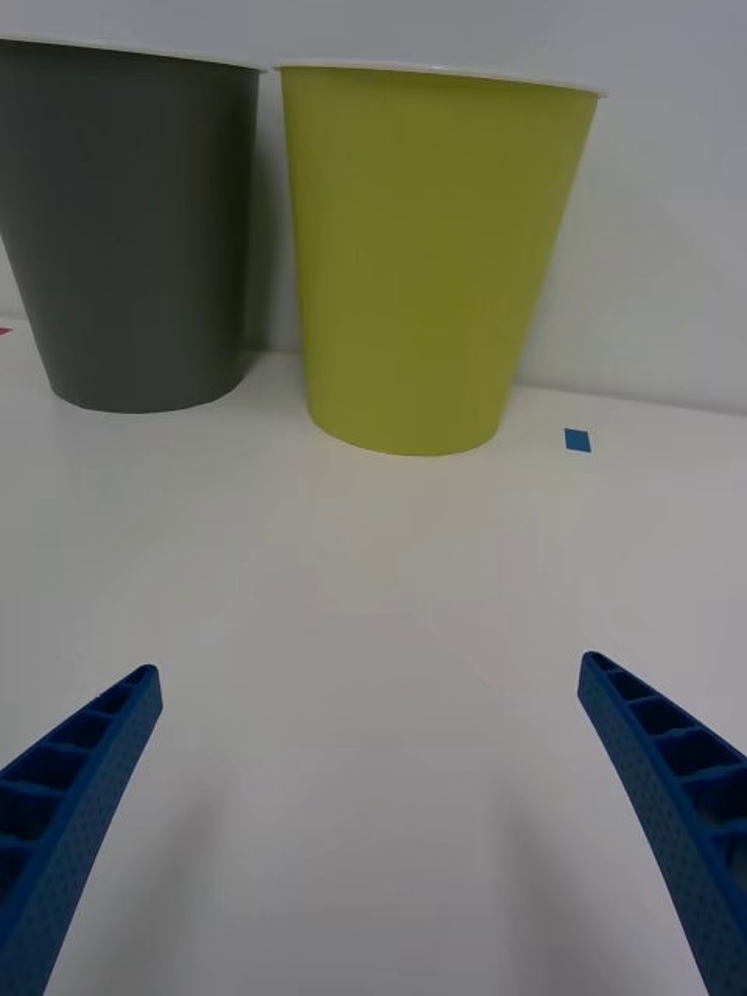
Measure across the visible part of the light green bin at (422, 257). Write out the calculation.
Real size ≈ 22.7 cm
Edges: (413, 455), (440, 74)
Size in pixels = √((440 − 413)² + (455 − 74)²) = 382 px
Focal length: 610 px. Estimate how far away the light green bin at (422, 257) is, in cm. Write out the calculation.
Depth = focal length × real size ÷ size in pixels = 610 × 22.7 ÷ 382 = 36.2 cm
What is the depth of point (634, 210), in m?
0.485
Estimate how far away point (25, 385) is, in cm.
49.1
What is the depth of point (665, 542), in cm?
37.2
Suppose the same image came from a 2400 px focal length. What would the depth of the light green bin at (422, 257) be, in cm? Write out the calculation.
Depth = focal length × real size ÷ size in pixels = 2400 × 22.7 ÷ 382 = 142.6 cm
